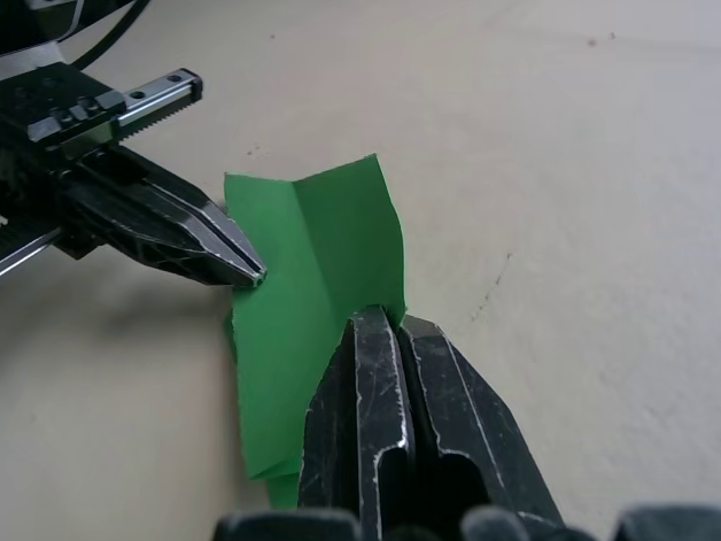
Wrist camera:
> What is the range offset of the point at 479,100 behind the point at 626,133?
1.6 in
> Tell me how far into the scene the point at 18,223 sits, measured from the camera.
5.9 in
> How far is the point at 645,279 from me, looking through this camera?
4.9 in
